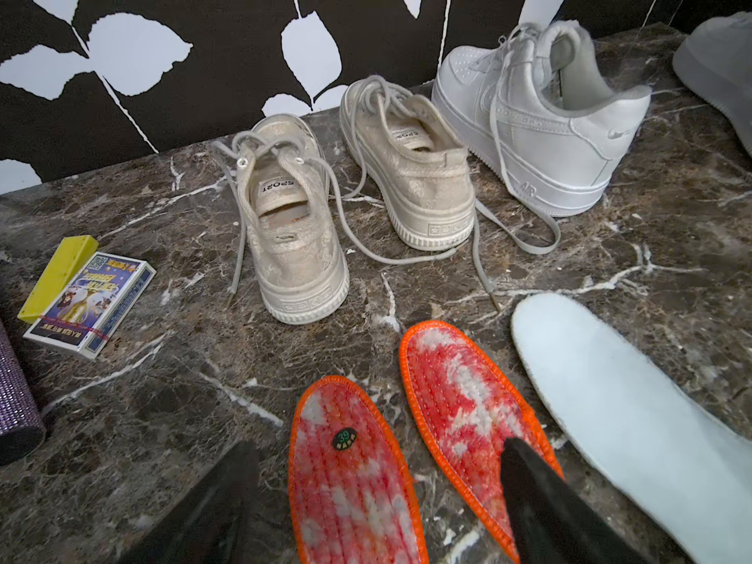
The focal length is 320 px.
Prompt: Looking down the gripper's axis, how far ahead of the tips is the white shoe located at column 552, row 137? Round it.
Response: 24 cm.

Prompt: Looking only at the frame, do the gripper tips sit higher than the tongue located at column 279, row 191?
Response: No.

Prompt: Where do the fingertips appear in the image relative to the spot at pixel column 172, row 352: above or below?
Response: The fingertips appear below the spot at pixel column 172, row 352 in the image.

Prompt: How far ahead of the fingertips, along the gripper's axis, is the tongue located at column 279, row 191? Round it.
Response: 23 cm in the pointing direction.

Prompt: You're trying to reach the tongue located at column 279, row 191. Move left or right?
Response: Left, I think.

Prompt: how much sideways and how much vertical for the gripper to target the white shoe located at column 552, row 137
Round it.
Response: 16 cm right and 6 cm up, then it's aligned.

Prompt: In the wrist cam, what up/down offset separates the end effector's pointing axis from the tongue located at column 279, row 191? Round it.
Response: I'd say 2 cm up.

